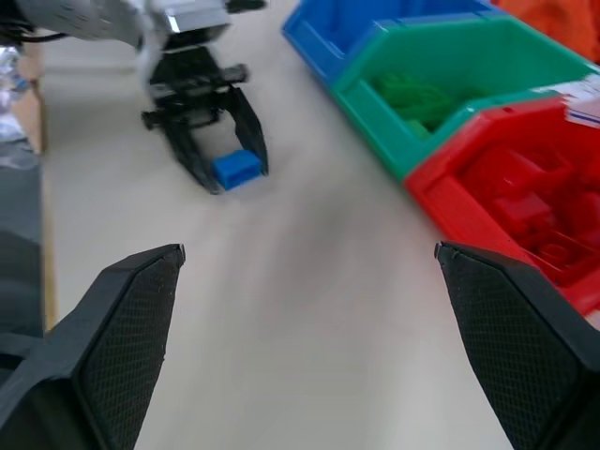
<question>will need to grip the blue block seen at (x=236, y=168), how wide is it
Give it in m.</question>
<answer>0.023 m</answer>
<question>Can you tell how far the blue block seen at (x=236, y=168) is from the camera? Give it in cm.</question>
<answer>26.2 cm</answer>
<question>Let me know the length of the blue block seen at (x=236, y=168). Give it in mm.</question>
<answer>33 mm</answer>
